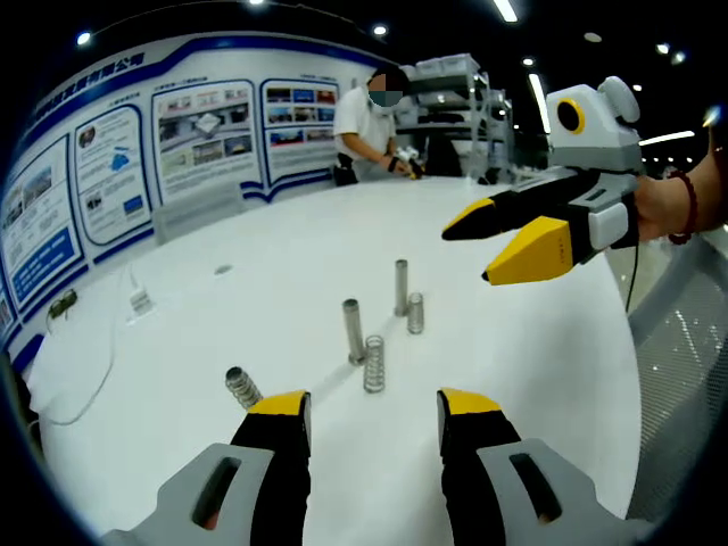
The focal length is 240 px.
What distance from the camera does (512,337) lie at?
0.649ft

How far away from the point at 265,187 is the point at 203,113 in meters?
0.98

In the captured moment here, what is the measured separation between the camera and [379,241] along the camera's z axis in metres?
0.44

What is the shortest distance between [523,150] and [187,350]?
6161 millimetres

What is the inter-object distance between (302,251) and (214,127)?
6.428ft

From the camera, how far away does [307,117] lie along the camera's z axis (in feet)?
6.67

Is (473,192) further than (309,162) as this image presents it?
No

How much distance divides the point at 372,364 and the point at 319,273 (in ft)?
0.63

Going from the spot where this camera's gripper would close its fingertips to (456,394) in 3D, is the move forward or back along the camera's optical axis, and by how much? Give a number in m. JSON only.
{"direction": "back", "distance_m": 0.022}

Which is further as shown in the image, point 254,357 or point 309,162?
point 309,162

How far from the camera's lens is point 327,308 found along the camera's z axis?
0.27m

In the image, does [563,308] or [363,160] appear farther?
[363,160]

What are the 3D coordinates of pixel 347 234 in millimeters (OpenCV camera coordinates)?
(-45, -91, 493)

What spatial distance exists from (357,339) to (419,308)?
0.271ft

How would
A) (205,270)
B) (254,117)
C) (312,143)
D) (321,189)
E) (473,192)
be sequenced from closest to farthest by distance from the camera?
(205,270) → (473,192) → (254,117) → (312,143) → (321,189)

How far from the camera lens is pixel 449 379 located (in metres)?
0.17

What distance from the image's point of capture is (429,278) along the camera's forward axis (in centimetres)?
31.0

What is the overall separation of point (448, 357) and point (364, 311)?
0.10 meters

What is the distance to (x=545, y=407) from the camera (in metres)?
0.12

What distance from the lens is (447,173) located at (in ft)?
6.88

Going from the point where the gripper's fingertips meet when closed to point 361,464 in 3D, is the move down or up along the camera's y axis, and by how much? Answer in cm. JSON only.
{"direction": "down", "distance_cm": 5.5}

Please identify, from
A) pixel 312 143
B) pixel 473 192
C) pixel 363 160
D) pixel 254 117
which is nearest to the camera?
pixel 473 192

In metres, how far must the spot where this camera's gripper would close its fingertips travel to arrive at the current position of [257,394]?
0.07

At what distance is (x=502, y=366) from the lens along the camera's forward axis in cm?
17.0

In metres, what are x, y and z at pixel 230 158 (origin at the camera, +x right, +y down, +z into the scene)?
(-1.204, -1.041, 1.648)

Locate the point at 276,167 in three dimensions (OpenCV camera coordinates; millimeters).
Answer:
(-886, -1065, 2020)

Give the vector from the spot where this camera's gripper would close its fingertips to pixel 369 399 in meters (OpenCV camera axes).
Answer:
(-0.004, 0.029, 0.044)
